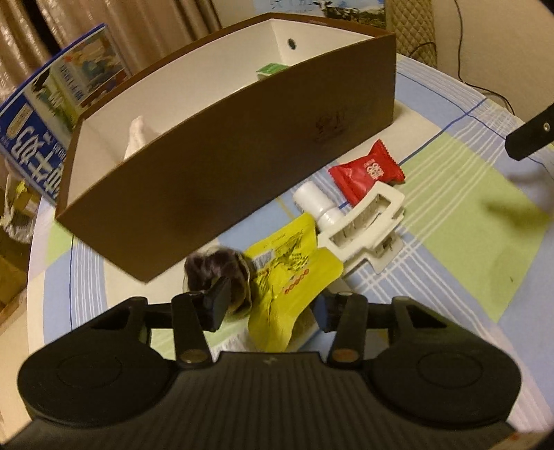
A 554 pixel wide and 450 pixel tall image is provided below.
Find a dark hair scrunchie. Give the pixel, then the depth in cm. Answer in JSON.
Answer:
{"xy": [215, 266], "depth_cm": 18.5}

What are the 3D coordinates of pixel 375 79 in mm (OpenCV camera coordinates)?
(104, -139, 213)

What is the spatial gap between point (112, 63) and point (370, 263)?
509mm

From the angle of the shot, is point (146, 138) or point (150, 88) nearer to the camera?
point (146, 138)

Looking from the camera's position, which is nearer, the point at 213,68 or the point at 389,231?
the point at 389,231

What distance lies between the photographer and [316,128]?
0.219 m

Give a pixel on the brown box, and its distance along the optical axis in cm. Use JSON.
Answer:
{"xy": [242, 155], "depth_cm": 19.7}

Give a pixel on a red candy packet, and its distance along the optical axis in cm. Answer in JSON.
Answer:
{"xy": [367, 173], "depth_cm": 21.9}

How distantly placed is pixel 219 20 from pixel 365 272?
138.3cm

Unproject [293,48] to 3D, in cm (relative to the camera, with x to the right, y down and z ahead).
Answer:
(3.7, -27.3, 34.6)

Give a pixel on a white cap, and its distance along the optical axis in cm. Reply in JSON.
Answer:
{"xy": [312, 200], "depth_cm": 21.2}

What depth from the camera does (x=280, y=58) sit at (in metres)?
0.392

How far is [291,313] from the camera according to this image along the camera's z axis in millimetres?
139

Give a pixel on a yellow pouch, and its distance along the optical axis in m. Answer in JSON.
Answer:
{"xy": [287, 277], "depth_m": 0.165}

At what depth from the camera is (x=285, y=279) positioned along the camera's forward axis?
16.5 centimetres

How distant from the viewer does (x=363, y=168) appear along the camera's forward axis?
0.724ft

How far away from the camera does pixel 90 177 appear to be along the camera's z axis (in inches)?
9.25

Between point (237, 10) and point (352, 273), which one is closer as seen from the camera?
point (352, 273)

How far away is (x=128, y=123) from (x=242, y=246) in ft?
0.907

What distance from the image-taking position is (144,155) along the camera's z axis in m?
0.151

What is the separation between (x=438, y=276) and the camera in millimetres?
170

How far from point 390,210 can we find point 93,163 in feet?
1.078
